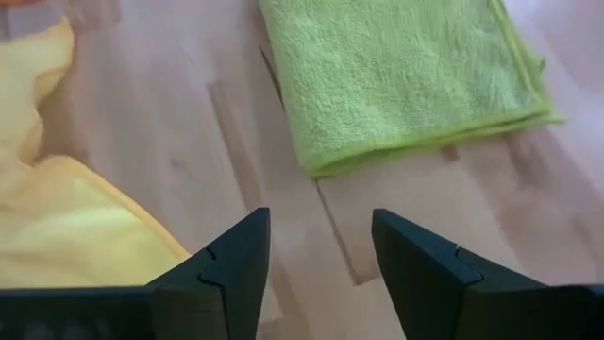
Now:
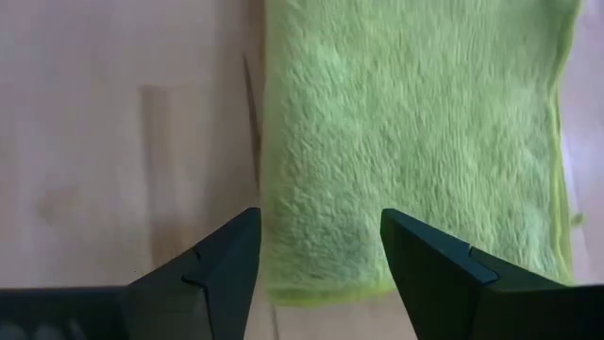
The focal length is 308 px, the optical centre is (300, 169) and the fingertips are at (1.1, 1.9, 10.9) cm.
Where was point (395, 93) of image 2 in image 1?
[358, 29]
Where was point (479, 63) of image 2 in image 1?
out of view
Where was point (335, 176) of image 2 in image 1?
[326, 84]
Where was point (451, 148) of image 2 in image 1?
[411, 48]
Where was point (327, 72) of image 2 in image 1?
[305, 30]
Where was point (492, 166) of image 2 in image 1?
[450, 50]
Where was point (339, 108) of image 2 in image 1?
[319, 48]
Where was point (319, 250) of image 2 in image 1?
[325, 125]
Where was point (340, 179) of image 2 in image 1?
[330, 86]
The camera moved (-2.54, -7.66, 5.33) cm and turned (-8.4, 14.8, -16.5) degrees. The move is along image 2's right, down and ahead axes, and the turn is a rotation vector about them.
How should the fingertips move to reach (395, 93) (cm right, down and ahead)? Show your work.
In image 1: (358, 29)
Lens distortion: small
With the camera's turn undone = (358, 29) rotated by (8.4, -14.8, 16.5) degrees = (326, -11)
Shift in y = -11 − 93 = -104 px
Pixels from centre = -11 − 169 = -180 px
Depth = (focal length × move down − pixels from centre × move ahead) ÷ shift = (308 × (-7.66) − (-180) × 5.33) ÷ (-104) = (-2359.28 − (-959.4)) ÷ (-104) = -1399.88 ÷ (-104) = 13.5 cm
Right of the camera = (x − centre x) × depth ÷ focal length = (395 − 300) × 13.5 ÷ 308 = 4.2 cm
Down from the camera = (y − centre y) × depth ÷ focal length = (93 − 169) × 13.5 ÷ 308 = -3.3 cm
From the fingertips = (right, down, depth) − fingertips = (4.2, -3.3, 13.5) − (1.1, 1.9, 10.9) = (3.1, -5.2, 2.6) cm
Between the fingers? no
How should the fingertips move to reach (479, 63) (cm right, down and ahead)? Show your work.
In image 1: out of view, so can't triangulate
Depth by eye ≈ 14.5 cm
Right of the camera ≈ 8.6 cm
Down from the camera ≈ -5.0 cm
From the fingertips = (right, down, depth) − fingertips = (8.6, -5.0, 14.5) − (1.1, 1.9, 10.9) = (7.5, -6.9, 3.6) cm
Between the fingers? no
